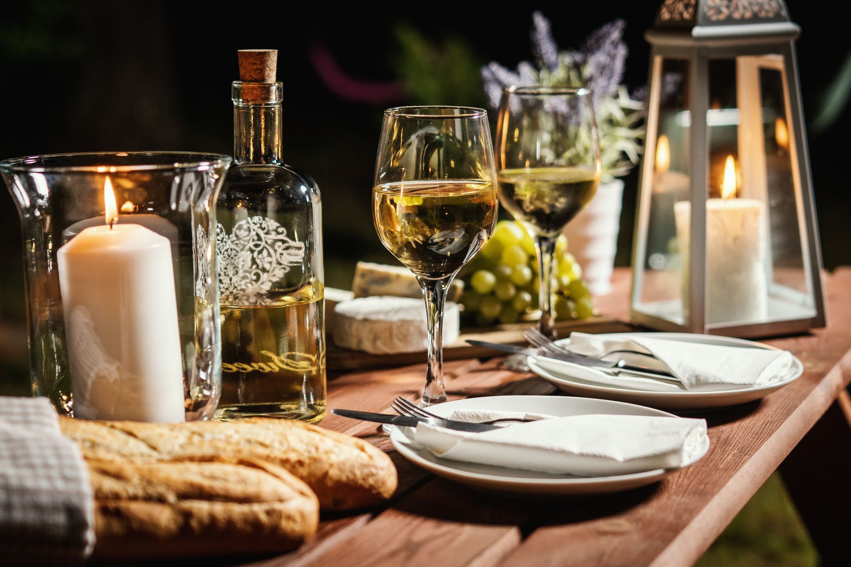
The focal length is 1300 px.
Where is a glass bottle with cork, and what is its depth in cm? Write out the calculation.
Pixel: (267, 263)
Edge pixels: (257, 49), (277, 417)
Apparent size = √((277 − 257)² + (417 − 49)²) = 369 px
Real size ≈ 26.9 cm
Distance from the camera = focal length × real size ÷ apparent size = 1300 × 26.9 ÷ 369 = 94.8 cm
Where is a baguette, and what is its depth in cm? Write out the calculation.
Pixel: (252, 440)
Edge pixels: (60, 425), (395, 473)
Apparent size = √((395 − 60)² + (473 − 425)²) = 338 px
Real size ≈ 20.7 cm
Distance from the camera = focal length × real size ÷ apparent size = 1300 × 20.7 ÷ 338 = 79.6 cm
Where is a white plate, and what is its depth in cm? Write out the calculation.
Pixel: (530, 477)
Edge pixels: (395, 446), (701, 456)
Apparent size = √((701 − 395)² + (456 − 446)²) = 306 px
Real size ≈ 19.4 cm
Distance from the camera = focal length × real size ÷ apparent size = 1300 × 19.4 ÷ 306 = 82.4 cm
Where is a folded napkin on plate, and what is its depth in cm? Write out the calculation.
Pixel: (575, 444)
Edge pixels: (417, 442), (708, 442)
Apparent size = 708 − 417 = 291 px
Real size ≈ 18.4 cm
Distance from the camera = focal length × real size ÷ apparent size = 1300 × 18.4 ÷ 291 = 82.2 cm
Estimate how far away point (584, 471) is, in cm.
81.3
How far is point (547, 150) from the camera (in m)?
1.201
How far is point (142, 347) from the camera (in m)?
0.824
